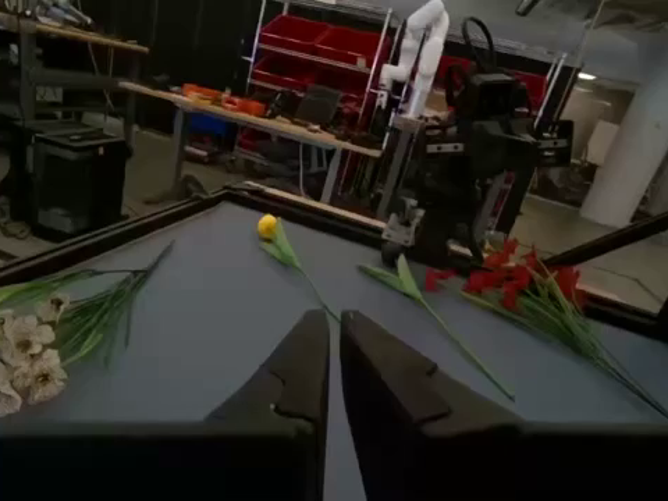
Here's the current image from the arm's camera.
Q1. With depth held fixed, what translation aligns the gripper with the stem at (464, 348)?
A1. 17.6 cm right, then 21.3 cm down

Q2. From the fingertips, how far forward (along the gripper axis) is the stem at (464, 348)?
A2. 33.8 cm

